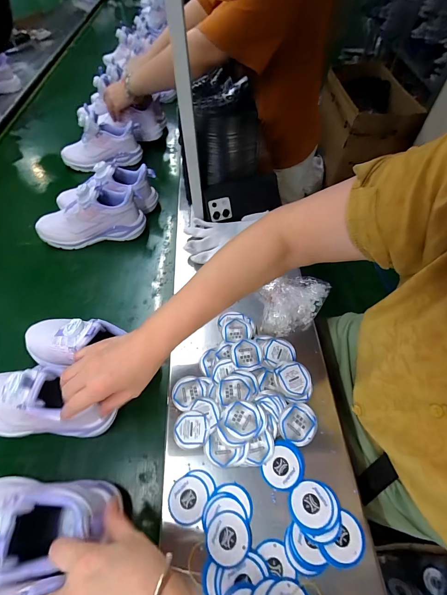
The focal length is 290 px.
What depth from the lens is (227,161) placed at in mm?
576

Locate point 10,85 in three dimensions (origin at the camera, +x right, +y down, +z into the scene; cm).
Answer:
(-74.9, -74.8, 101.6)

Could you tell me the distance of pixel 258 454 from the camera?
37.6 centimetres

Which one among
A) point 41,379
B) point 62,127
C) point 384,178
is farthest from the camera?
point 62,127

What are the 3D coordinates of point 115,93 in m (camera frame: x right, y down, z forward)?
(-0.261, -0.496, 0.697)

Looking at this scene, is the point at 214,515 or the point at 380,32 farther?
the point at 380,32

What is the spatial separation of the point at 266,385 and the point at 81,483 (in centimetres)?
25.8

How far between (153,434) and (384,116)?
1.55 metres

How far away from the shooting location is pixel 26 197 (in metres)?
0.80

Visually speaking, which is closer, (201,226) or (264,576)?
(264,576)

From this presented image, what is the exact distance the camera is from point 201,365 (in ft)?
1.49

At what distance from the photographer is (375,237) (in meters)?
0.26

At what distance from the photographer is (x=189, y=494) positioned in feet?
1.18

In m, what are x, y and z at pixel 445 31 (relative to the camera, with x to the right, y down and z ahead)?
(0.869, -1.044, 1.096)

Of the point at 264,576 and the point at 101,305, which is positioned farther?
the point at 101,305

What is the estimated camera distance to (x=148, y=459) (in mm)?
413

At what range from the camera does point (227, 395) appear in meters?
0.41

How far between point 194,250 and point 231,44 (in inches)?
18.22

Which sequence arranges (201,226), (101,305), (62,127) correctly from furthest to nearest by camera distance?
(62,127) → (201,226) → (101,305)

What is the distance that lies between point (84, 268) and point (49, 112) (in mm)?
865

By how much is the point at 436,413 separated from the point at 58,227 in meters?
0.68

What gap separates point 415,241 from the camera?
0.24 metres

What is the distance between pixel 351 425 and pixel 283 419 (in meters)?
0.20
